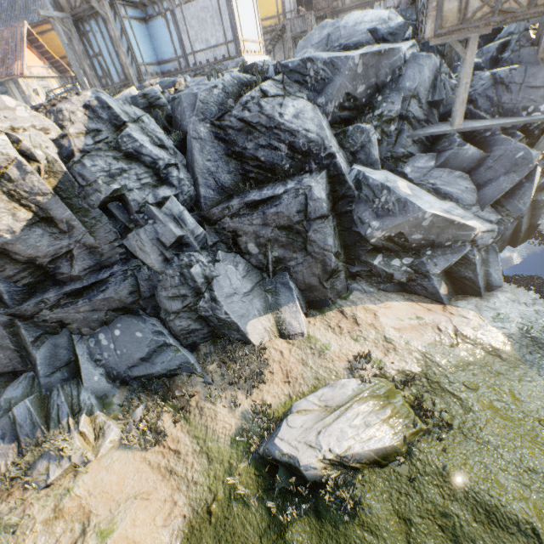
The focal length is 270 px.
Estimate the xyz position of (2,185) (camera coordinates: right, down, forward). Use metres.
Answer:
(-6.60, -2.12, 6.68)

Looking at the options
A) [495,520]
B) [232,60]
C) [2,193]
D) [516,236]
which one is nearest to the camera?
[495,520]

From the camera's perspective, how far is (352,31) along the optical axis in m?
11.4

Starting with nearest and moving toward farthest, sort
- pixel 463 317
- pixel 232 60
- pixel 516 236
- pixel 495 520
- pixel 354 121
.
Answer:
pixel 495 520 → pixel 463 317 → pixel 354 121 → pixel 232 60 → pixel 516 236

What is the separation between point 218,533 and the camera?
581 centimetres

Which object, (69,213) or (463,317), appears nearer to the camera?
(69,213)

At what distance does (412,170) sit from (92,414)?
1453cm

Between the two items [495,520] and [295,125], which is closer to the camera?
[495,520]

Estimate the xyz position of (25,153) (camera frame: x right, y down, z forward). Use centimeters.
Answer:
(-619, -297, 682)

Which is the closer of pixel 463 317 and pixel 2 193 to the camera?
pixel 2 193

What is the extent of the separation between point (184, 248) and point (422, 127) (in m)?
11.3

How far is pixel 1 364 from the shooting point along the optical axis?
848 cm

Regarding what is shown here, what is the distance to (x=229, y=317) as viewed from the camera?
878 cm

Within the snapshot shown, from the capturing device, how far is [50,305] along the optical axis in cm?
802

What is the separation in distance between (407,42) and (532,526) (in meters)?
15.2

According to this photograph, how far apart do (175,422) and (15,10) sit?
3474 cm

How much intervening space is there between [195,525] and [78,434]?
3.80m

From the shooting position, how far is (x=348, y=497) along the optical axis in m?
5.83

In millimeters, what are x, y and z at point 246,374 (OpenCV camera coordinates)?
(-783, 3092, 8211)

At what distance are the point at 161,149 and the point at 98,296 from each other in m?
5.03

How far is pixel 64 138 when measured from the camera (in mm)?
7391

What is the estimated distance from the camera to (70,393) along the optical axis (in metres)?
8.21

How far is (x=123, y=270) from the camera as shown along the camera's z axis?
8398mm
